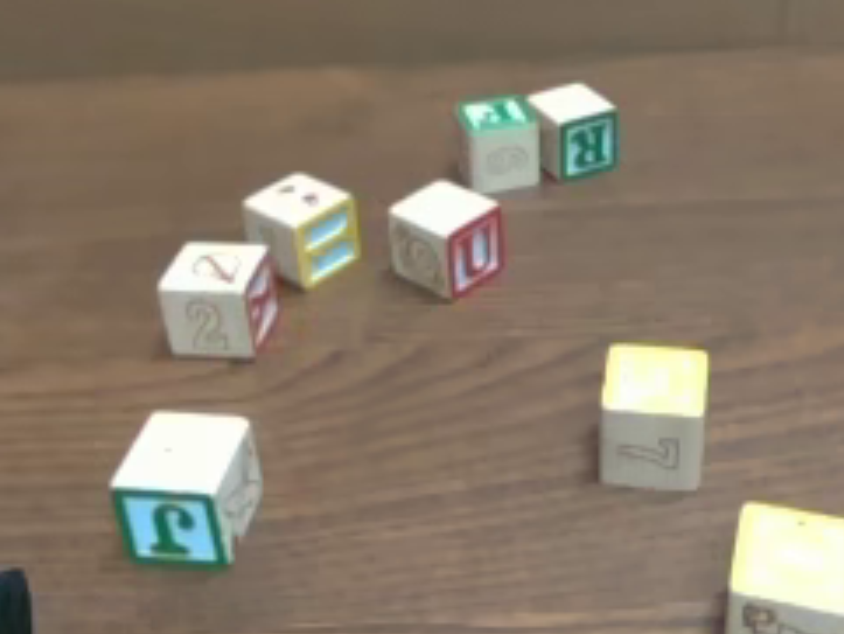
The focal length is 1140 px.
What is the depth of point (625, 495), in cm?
33.7
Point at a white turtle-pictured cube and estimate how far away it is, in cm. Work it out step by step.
Location: (187, 478)
Edges: (187, 415), (187, 565)
Size in pixels = 565 - 415 = 150 px
Actual size ≈ 4.1 cm
Depth = focal length × actual size / size in pixels = 1140 × 4.1 / 150 = 31.2 cm
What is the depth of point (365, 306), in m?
0.425
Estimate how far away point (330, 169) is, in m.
0.518
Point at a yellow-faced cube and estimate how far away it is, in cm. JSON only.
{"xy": [796, 565], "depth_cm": 27.4}
